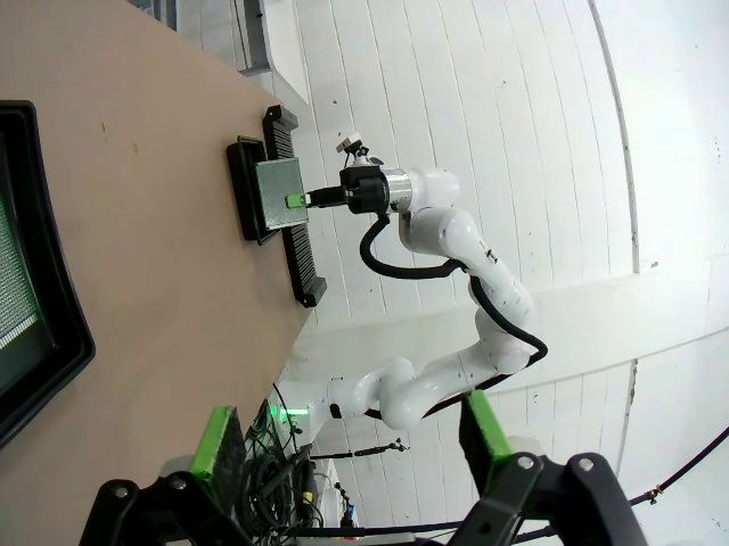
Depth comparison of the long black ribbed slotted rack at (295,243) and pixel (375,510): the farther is pixel (375,510).
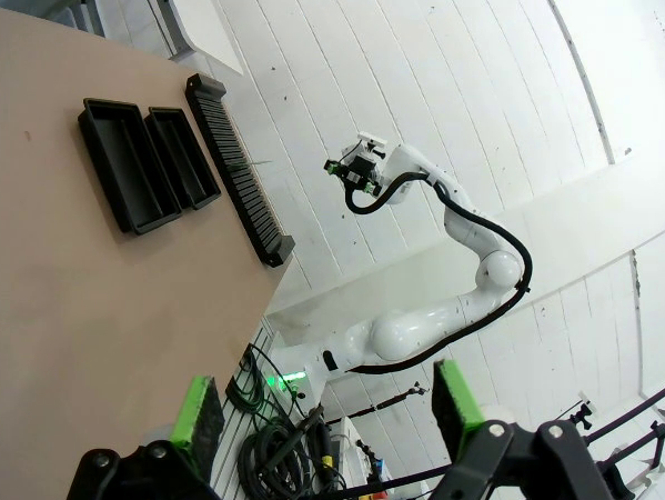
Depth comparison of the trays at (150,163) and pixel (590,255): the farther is pixel (590,255).
